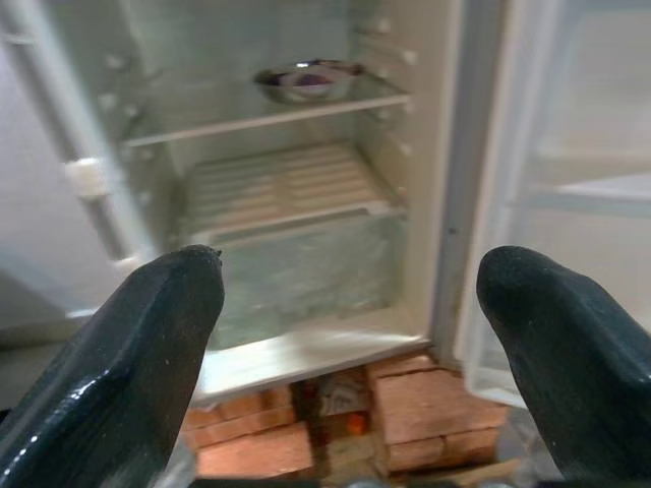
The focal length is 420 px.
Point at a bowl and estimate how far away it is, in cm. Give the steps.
Position in the image: (317, 80)
Edge pixels: (259, 87), (356, 76)
Span in pixels = √((356 − 259)² + (87 − 76)²) = 98 px
Actual span ≈ 13.9 cm
Distance from the camera = focal length × actual span / span in pixels = 420 × 13.9 / 98 = 59.6 cm
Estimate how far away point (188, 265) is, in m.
0.082
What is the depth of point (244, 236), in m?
0.636
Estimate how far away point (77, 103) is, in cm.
45.1
